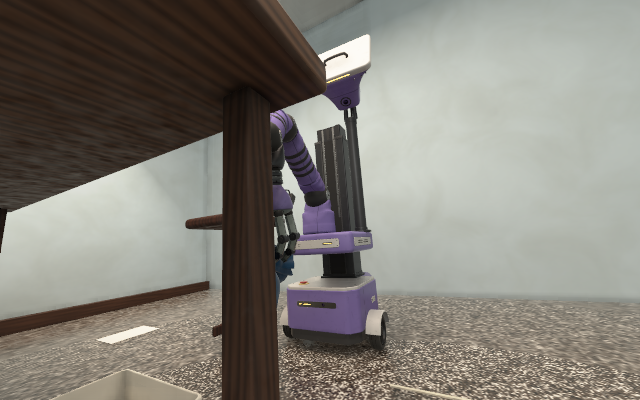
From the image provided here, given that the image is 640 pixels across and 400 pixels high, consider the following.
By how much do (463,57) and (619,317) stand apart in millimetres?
1781

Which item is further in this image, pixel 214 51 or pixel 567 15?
pixel 567 15

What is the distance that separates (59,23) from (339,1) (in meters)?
2.665

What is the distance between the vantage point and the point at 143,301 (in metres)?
2.144

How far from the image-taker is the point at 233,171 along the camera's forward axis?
38.0 centimetres

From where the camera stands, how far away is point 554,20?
5.235ft

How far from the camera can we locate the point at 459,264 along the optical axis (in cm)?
167.0

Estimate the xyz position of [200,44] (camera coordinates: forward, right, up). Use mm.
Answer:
(312, -153, 200)

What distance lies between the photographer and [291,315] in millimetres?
1003

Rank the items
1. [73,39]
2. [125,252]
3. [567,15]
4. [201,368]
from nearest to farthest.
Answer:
[73,39], [201,368], [567,15], [125,252]

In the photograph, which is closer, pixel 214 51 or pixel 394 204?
pixel 214 51

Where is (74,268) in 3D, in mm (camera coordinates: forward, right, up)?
(1850, -1869, -522)

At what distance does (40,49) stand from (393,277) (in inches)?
77.33

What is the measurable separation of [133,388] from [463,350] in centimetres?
107.5

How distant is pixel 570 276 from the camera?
1.408 meters

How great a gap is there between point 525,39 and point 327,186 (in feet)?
5.733

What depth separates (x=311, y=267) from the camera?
2.194 meters

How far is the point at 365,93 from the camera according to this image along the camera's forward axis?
2164 mm

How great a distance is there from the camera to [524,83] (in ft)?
5.342

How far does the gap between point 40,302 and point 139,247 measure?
0.686m

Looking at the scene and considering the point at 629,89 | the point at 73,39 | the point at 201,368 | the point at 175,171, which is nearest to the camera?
the point at 73,39

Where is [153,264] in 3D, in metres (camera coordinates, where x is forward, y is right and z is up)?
(2.341, -1.604, -0.621)
